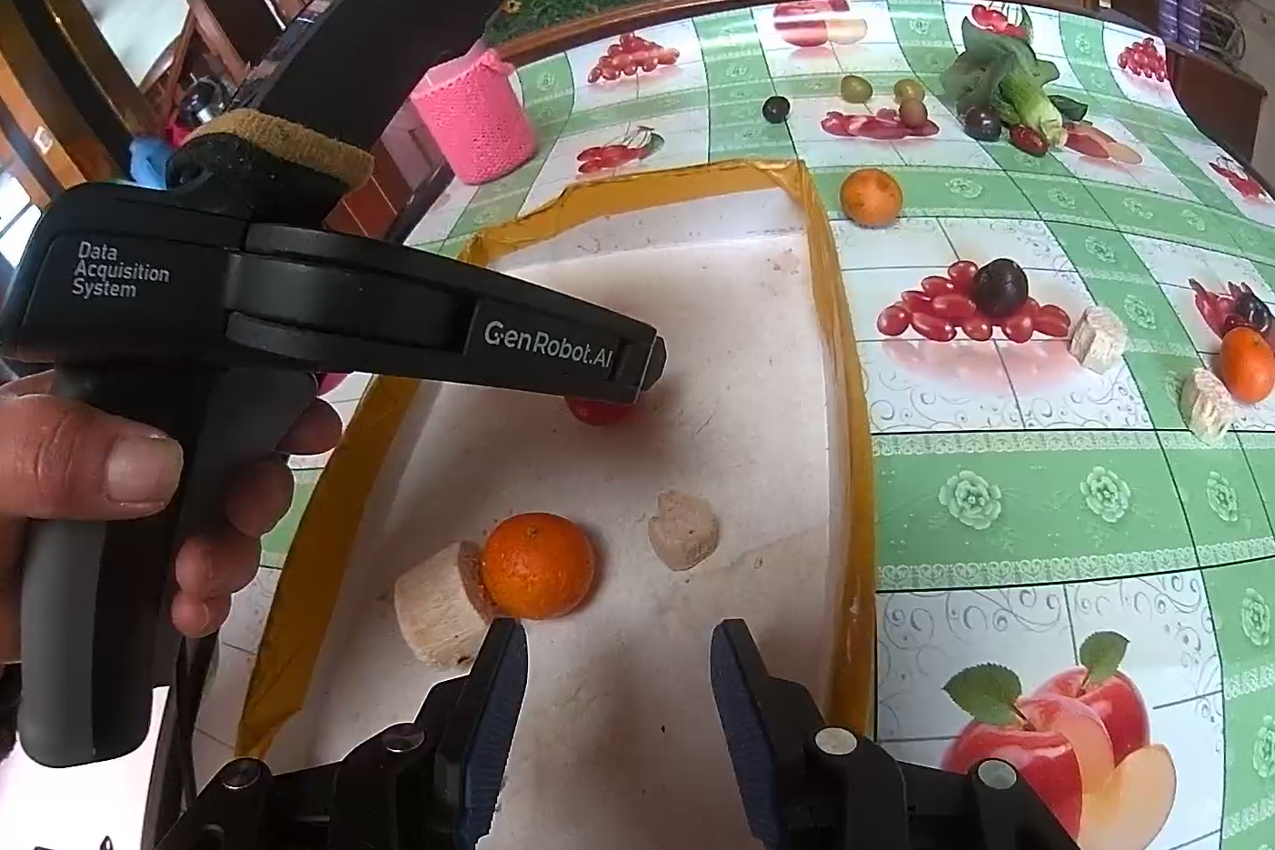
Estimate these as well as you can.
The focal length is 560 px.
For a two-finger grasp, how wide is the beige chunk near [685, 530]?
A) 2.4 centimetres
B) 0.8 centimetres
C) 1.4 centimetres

A)

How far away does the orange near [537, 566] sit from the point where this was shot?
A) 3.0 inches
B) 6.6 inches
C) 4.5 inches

B)

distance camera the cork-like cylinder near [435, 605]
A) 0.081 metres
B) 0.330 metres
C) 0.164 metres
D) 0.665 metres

C)

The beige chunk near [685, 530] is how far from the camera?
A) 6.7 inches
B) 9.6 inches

A)

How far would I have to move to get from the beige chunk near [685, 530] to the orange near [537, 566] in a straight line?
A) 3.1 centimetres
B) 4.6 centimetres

B)

